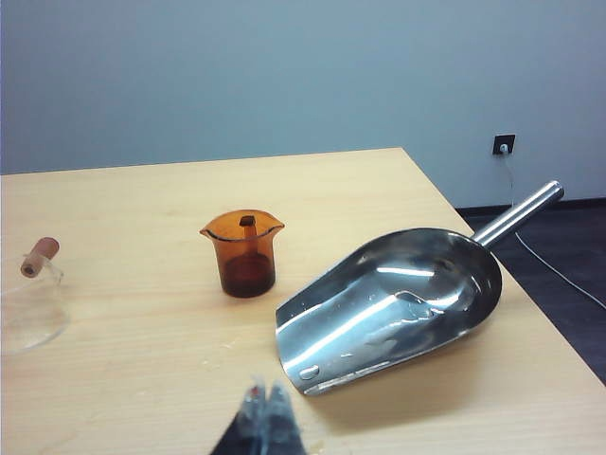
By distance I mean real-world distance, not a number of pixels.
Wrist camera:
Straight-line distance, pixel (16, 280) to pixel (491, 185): 1.922 metres.
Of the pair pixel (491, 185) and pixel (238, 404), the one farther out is pixel (491, 185).
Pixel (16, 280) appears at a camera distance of 0.424 metres.
